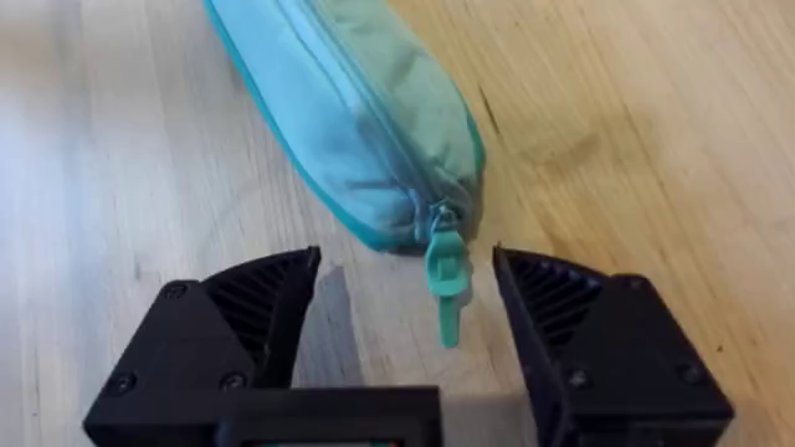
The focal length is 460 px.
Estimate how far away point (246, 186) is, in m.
0.253
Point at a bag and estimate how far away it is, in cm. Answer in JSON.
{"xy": [357, 97], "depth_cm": 15.3}
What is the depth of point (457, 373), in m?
0.212
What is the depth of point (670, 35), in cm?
24.5
